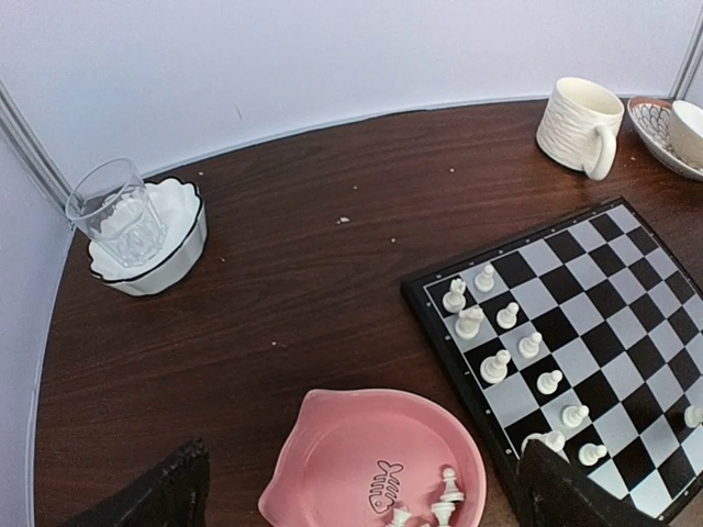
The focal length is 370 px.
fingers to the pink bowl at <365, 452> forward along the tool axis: 9.8 centimetres
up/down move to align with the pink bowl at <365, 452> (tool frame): down by 12.0 centimetres
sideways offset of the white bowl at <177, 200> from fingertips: left by 20.4 centimetres
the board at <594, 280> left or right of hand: right
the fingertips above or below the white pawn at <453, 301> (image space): below
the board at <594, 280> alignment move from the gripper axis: right by 20.4 centimetres and down by 3.6 centimetres
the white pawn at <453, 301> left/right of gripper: right
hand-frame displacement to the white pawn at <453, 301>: right by 6.7 centimetres, down by 4.6 centimetres and forward by 18.1 centimetres
